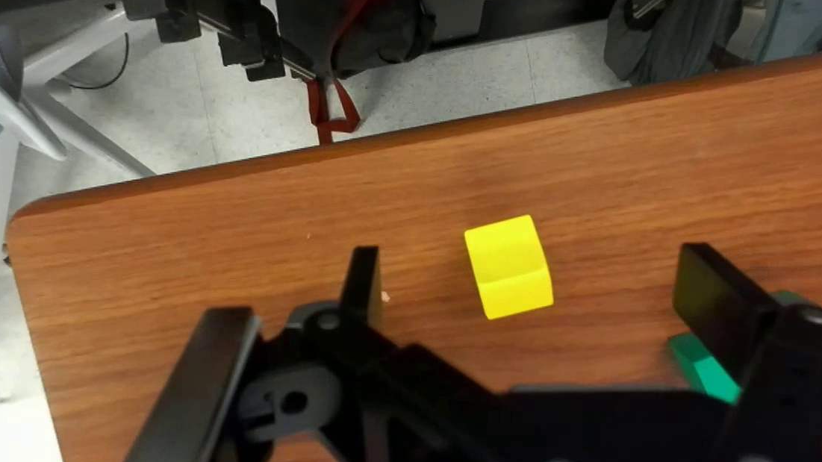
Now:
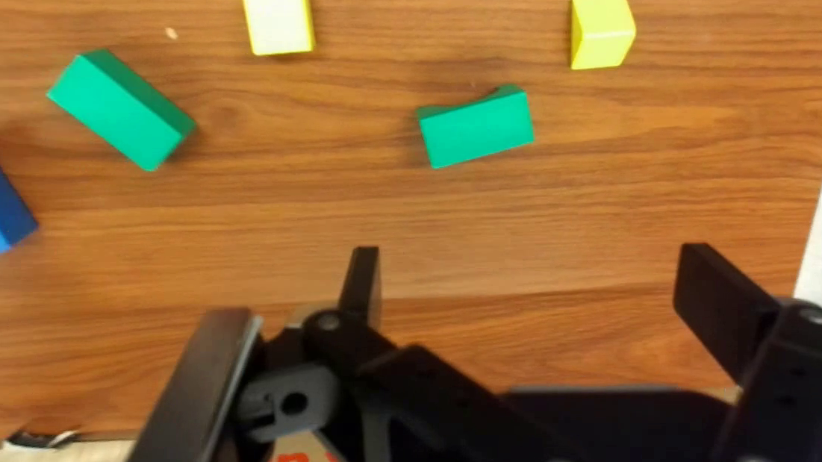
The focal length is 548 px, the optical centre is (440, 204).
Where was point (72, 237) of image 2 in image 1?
out of view
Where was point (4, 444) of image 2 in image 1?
out of view
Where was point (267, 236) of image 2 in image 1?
out of view
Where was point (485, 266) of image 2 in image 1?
out of view
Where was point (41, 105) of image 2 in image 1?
hidden
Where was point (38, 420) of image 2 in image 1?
out of view
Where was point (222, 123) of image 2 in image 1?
hidden
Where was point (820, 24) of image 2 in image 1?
out of view
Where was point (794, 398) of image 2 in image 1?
on the gripper
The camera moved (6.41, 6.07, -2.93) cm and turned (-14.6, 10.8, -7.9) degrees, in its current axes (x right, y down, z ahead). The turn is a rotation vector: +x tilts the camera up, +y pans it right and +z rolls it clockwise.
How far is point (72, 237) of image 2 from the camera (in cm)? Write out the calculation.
Match in image 1: out of view, so can't triangulate
Depth by eye ≈ 32.8 cm
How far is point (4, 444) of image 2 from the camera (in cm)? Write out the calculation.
Match in image 1: out of view, so can't triangulate
Depth by eye ≈ 37.5 cm
